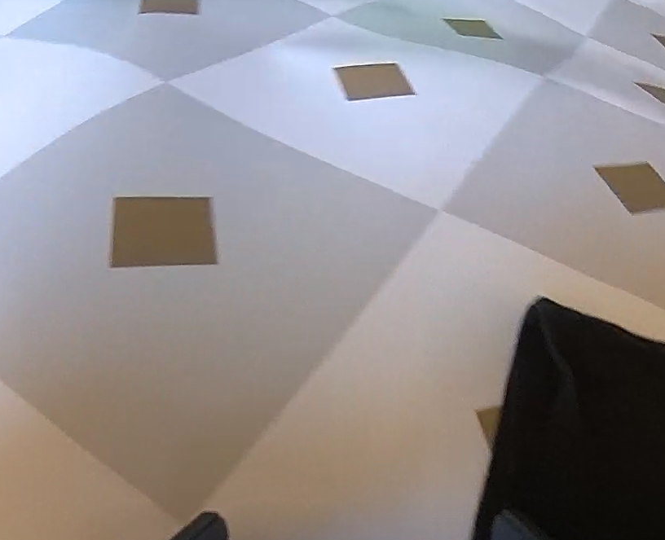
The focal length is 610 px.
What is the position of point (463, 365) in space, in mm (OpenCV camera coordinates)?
(50, 36, 225)

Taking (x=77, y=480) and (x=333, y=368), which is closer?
(x=77, y=480)

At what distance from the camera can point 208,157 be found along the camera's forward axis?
29.4cm

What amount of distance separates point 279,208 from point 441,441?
0.428ft

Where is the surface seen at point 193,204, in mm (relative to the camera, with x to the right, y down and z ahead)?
(-61, -30, 265)

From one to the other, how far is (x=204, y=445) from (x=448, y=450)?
82 millimetres

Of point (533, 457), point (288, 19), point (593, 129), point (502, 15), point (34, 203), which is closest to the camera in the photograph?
point (533, 457)

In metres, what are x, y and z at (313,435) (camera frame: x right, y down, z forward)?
(-0.007, 0.054, 0.196)

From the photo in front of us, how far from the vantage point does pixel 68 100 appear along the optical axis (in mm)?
310

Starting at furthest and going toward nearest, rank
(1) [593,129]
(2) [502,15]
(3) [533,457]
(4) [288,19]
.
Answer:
(2) [502,15] > (4) [288,19] > (1) [593,129] > (3) [533,457]

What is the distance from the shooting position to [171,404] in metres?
0.193

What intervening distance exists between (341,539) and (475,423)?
6.6cm

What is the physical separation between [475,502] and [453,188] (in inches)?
6.56

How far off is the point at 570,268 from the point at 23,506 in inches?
9.54

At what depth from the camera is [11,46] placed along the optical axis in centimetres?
36.6

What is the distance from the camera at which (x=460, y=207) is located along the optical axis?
0.958 ft

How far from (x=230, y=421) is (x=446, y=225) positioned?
142mm

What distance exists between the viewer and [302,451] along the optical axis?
19.1cm

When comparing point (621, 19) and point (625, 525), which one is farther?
point (621, 19)

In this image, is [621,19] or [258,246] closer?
[258,246]

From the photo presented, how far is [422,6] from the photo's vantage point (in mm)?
526

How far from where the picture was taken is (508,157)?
326mm

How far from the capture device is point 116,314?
0.213 meters
